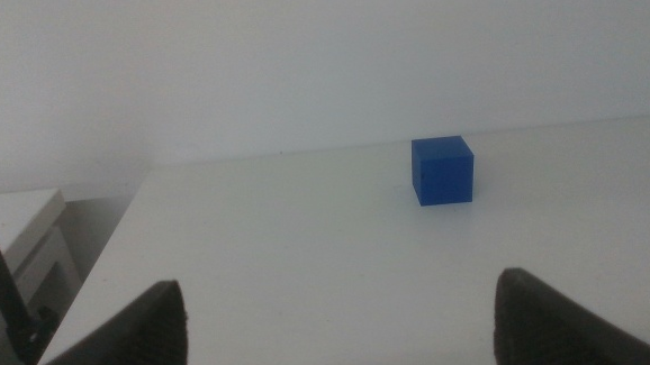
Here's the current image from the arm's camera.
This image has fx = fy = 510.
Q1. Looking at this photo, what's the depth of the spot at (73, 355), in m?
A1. 0.085 meters

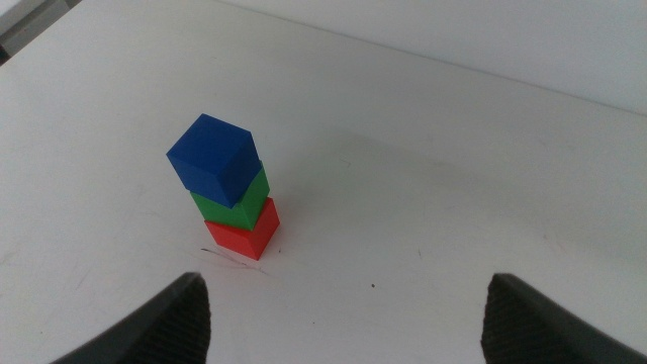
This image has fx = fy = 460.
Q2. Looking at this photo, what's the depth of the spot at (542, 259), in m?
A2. 0.454 meters

